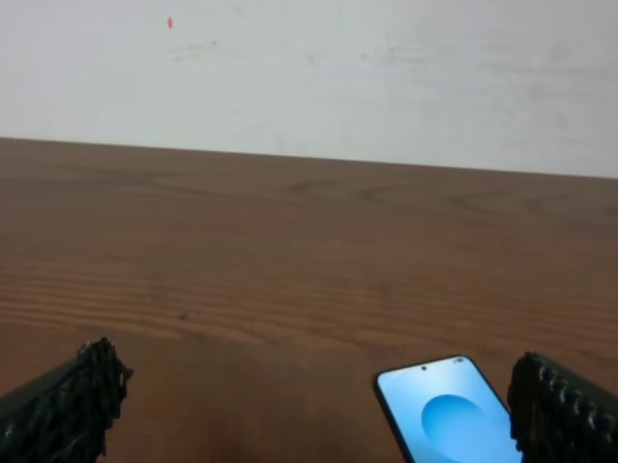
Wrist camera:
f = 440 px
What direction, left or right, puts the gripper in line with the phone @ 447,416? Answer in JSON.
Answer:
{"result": "right"}
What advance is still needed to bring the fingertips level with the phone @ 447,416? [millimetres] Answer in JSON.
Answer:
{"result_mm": 117}
